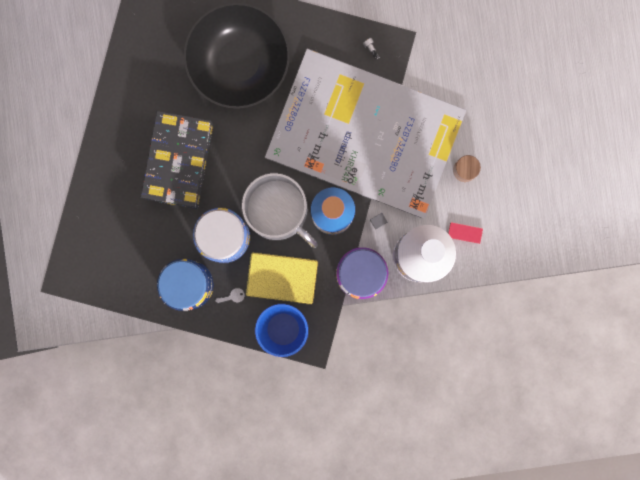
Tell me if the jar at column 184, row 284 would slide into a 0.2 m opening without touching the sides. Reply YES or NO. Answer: YES
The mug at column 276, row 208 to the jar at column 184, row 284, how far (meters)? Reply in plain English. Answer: Measured in 3D, the distance from the mug at column 276, row 208 to the jar at column 184, row 284 is 0.20 m.
